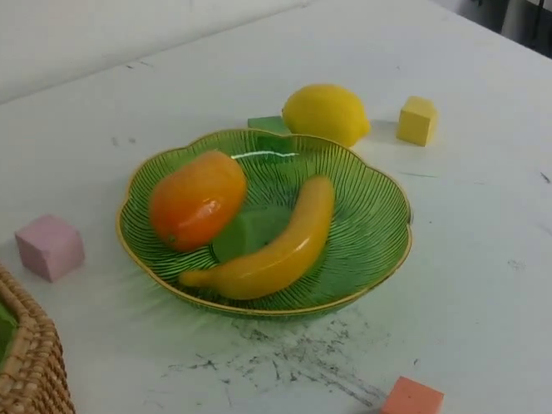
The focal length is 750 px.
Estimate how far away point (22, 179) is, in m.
0.72
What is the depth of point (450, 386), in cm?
59.4
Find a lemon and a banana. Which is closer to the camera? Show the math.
Lemon: pixel (324, 112), depth ≈ 76.2 cm
Banana: pixel (264, 270), depth ≈ 60.1 cm
Depths: 60.1 < 76.2
Closer: banana
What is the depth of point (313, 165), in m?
0.73
